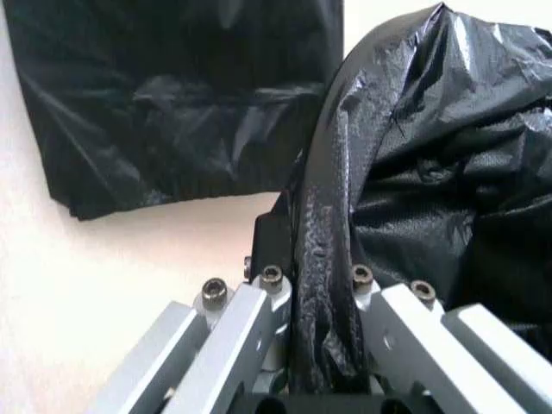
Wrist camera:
Guess how far point 135,90 is from the lens. (Unit: cm) No need to be exact.
26cm
distance from point 191,40 to point 210,93? (Unit: cm) No need to be exact.
4cm
Identify the one closer to the camera: point 191,40 or point 461,206.
point 461,206
Point 108,148 is how far from the camera? (Unit: cm) No need to be exact.
26cm
